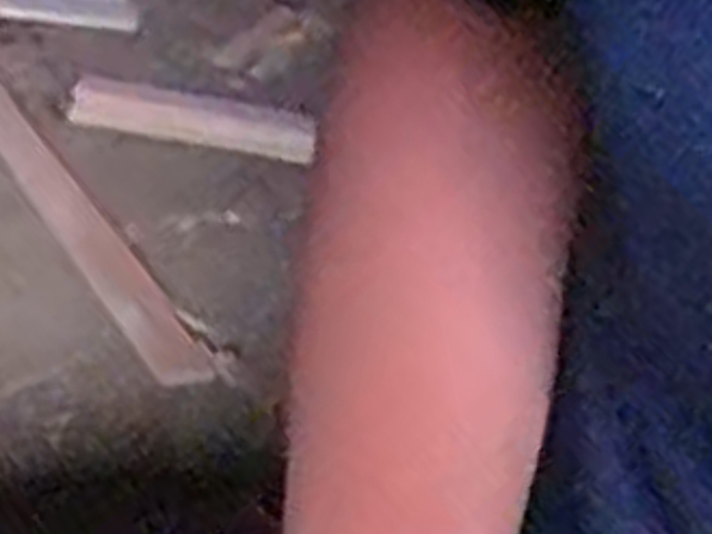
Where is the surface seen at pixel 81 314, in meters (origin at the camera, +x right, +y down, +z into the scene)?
(-0.173, 0.029, 0.896)

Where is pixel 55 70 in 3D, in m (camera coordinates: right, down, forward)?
(-0.229, -0.151, 1.091)

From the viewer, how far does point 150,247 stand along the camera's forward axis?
3.150 ft

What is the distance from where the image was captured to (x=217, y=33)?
1172 millimetres

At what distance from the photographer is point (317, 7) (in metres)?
1.195

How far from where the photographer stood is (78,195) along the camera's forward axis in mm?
989

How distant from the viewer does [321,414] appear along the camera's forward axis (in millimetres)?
370

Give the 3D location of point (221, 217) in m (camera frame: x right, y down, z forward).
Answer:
(-0.093, -0.034, 0.993)

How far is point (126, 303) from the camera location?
2.980 ft

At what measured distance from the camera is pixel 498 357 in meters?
0.369

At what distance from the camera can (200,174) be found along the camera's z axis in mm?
1027

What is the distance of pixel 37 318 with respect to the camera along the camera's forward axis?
89.3 cm
